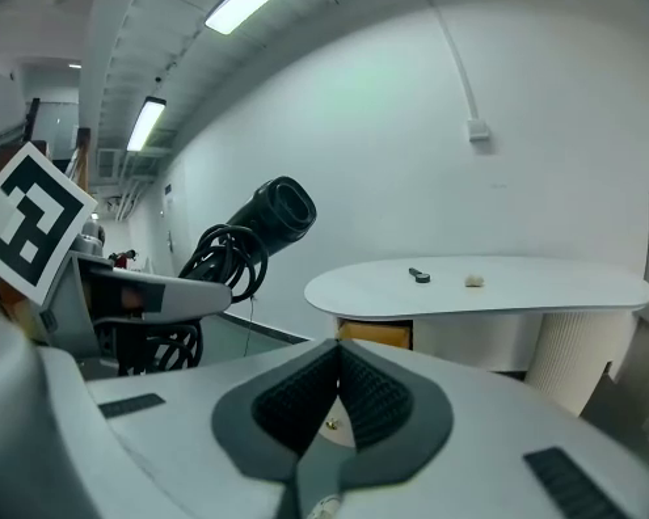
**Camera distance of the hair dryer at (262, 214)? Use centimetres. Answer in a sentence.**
In this image, the depth of the hair dryer at (262, 214) is roughly 18.0 centimetres.

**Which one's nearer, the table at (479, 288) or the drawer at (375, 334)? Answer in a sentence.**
Checking the table at (479, 288) against the drawer at (375, 334), the one with less depth is the table.

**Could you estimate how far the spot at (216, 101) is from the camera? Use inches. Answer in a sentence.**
From the lens, the spot at (216, 101) is about 63.5 inches away.

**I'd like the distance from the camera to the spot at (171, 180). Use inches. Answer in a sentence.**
From the viewpoint of this photo, the spot at (171, 180) is 99.5 inches away.

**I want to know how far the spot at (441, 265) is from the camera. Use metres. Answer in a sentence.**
The camera is separated from the spot at (441, 265) by 0.743 metres.

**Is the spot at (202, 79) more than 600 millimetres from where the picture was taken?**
yes

